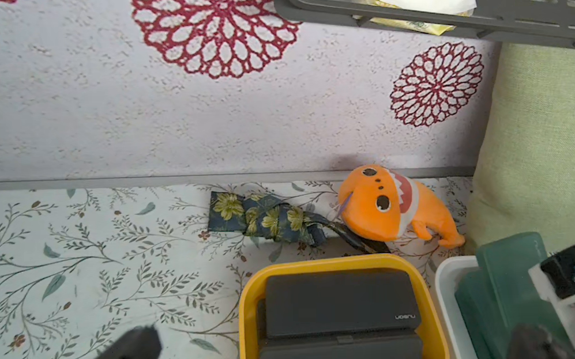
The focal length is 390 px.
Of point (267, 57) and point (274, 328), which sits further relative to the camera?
point (267, 57)

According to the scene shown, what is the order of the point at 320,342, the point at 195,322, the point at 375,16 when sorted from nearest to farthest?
1. the point at 375,16
2. the point at 320,342
3. the point at 195,322

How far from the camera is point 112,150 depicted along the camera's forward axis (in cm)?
60.9

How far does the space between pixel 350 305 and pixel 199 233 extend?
0.776 feet

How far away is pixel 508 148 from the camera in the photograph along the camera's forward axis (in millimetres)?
539

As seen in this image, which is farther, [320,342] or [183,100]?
[183,100]

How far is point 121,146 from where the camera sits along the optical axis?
0.607 metres

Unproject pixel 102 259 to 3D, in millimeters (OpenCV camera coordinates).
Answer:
(-231, 92, 557)

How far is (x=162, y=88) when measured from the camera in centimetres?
54.1

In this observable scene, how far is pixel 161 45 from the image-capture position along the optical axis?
1.623ft

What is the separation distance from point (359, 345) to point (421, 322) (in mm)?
104

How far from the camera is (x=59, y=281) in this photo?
536mm

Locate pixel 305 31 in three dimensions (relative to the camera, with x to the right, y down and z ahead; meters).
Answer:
(0.024, -0.187, 0.504)

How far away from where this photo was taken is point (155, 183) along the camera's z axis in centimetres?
63.7

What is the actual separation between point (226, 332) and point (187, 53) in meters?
0.331

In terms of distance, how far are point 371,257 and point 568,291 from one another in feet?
0.863

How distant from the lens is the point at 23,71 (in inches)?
19.65

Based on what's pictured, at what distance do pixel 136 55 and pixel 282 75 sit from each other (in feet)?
0.605

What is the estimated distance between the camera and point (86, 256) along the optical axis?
1.830 ft

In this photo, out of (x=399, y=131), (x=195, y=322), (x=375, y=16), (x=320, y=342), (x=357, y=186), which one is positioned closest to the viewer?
(x=375, y=16)

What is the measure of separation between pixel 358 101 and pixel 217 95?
0.215 m

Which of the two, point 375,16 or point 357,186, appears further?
point 357,186

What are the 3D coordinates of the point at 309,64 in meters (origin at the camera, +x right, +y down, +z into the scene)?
(0.033, -0.156, 0.542)
